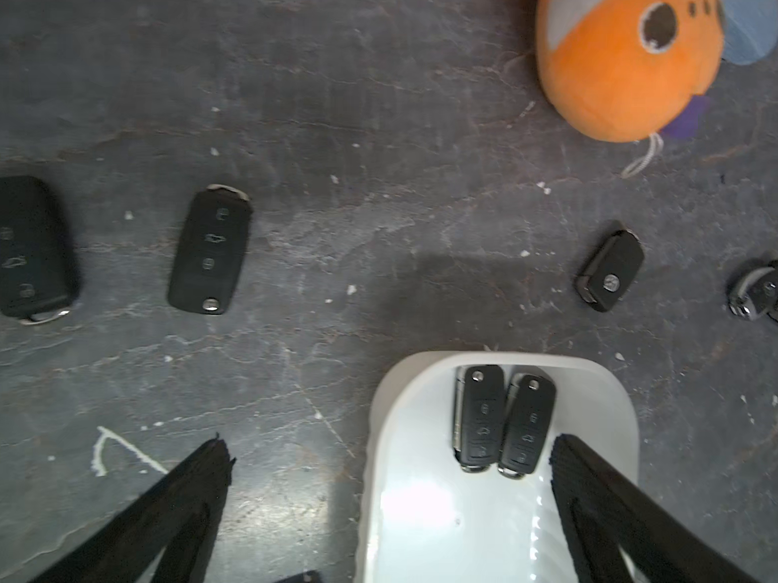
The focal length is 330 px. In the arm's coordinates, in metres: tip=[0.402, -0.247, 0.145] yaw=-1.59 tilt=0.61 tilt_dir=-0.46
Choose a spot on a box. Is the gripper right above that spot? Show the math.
Box: at (501, 514)
Going straight down, the gripper lands at: (334, 370)
Error right in the picture ≈ 0.121 m
Error up in the picture ≈ -0.103 m
Picture right, in the arm's axes = (cos(yaw), sin(yaw)) = (cos(-1.59), sin(-1.59)) = (-0.019, -1.000)
Picture up, in the arm's axes = (-sin(yaw), cos(yaw)) = (1.000, -0.019)
Move = error right × picture right + error up × picture up = 0.121 × (-0.019, -1.000) + (-0.103) × (1.000, -0.019) = (-0.105, -0.119) m
Goal = tip + move = (0.402, -0.247) + (-0.105, -0.119) = (0.297, -0.366) m
Length of the move = √((-0.105)² + (-0.119)²) = 0.159 m
Lined up (within 0.02 m)? 0.159 ≥ 0.02, so no
